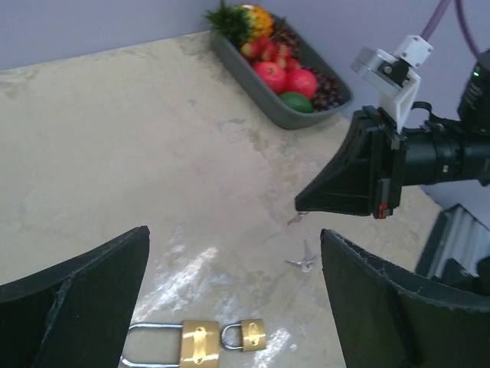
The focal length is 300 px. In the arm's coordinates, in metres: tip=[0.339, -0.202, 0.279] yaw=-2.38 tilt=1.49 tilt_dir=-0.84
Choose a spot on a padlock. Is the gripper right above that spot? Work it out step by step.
Padlock: at (254, 337)
Spot straight below the gripper: (165, 334)
Offset right in the image ≈ 0.109 m
Offset up in the image ≈ 0.001 m
Image right, in the arm's axes = (cos(yaw), sin(yaw)) = (cos(-2.38), sin(-2.38)) = (-0.724, -0.690)
Image up, in the arm's axes = (-sin(yaw), cos(yaw)) = (0.690, -0.724)
Move = offset right · image right + offset up · image up = 0.109 · (-0.724, -0.690) + 0.001 · (0.690, -0.724) = (-0.078, -0.076) m
Goal = tip + move = (0.339, -0.202) + (-0.078, -0.076) = (0.261, -0.278) m
Distance to move = √((-0.078)² + (-0.076)²) = 0.109 m
Lined up (within 0.02 m)? 0.109 ≥ 0.02, so no
